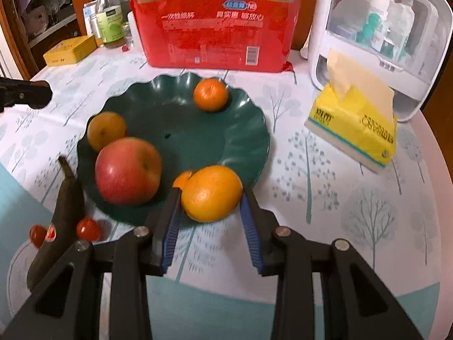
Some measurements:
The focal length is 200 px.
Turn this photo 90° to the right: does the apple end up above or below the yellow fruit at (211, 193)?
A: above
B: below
A: above
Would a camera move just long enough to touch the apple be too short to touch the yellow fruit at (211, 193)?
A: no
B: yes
A: no
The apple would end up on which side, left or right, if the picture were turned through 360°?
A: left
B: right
A: left
